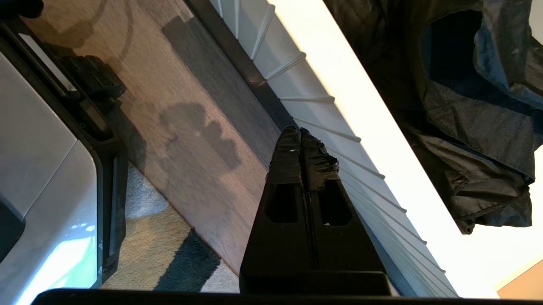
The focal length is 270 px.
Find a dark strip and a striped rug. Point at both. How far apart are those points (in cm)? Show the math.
Dark strip: pixel (193, 266), depth ≈ 55.0 cm
Striped rug: pixel (168, 262), depth ≈ 54.2 cm
Gap in the image plane ≈ 4.8 cm
Depth gap = 55.0 − 54.2 = 0.8 cm
Straight-line distance = √(gap in the image plane² + depth gap²) = √(4.8² + 0.8²) = 4.9 cm
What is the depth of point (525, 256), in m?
0.304
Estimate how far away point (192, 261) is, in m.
0.548
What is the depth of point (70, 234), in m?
0.273
